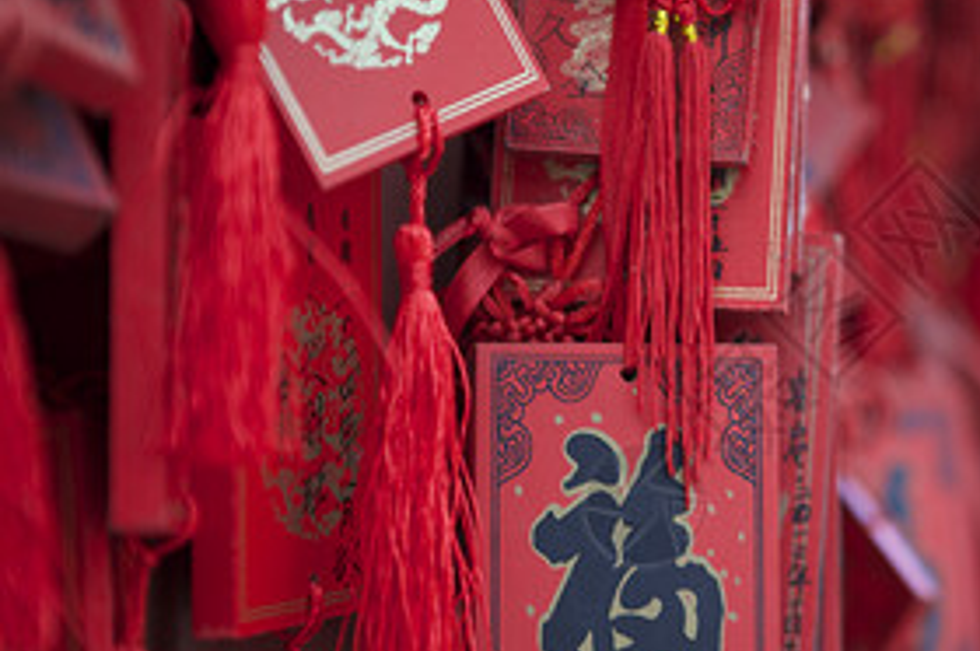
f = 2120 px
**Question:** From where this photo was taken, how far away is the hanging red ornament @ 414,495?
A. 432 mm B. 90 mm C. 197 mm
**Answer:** A

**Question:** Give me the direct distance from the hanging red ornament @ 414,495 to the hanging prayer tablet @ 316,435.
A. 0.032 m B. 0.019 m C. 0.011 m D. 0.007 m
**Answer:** A

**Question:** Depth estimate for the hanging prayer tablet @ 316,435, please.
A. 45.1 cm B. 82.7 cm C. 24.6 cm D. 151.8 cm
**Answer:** A

